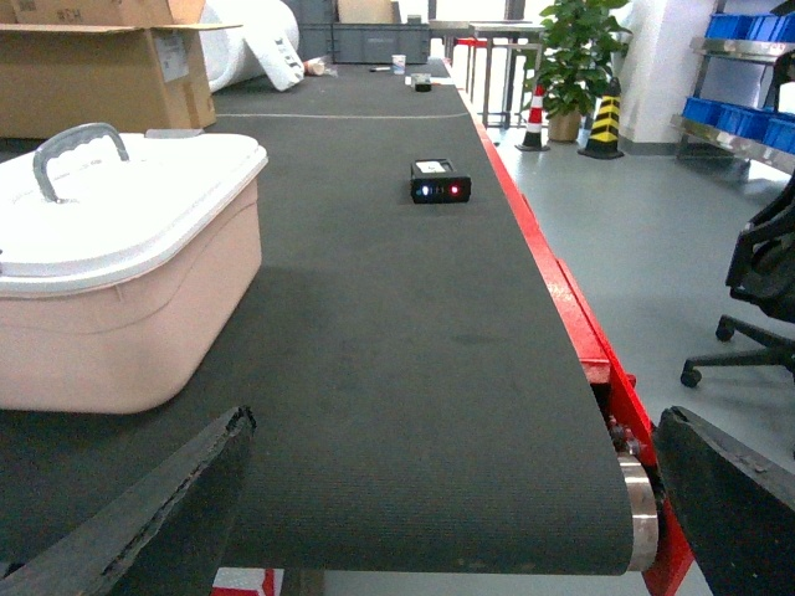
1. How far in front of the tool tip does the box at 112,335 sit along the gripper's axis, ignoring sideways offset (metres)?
Roughly 0.204 metres.
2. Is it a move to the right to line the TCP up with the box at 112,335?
No.
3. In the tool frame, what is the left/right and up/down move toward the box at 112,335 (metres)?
0.213 metres left; 0.115 metres down.
